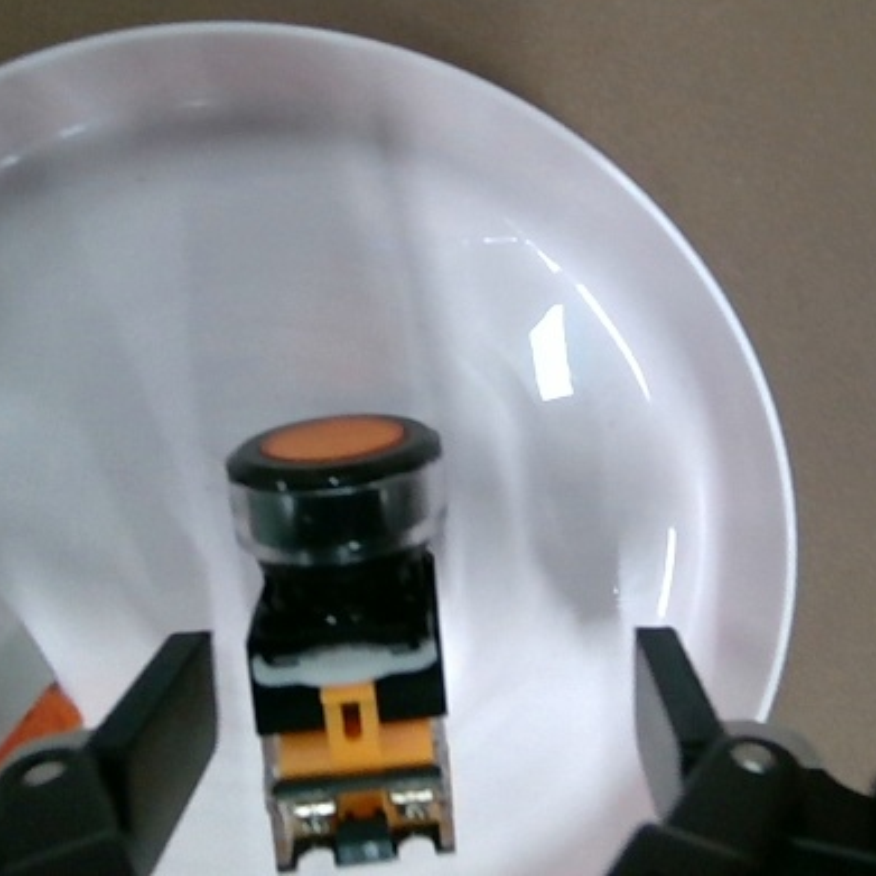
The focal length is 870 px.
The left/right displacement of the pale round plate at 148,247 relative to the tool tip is 5 centimetres left.
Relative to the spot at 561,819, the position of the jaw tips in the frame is higher.
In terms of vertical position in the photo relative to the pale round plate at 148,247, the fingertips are further down.
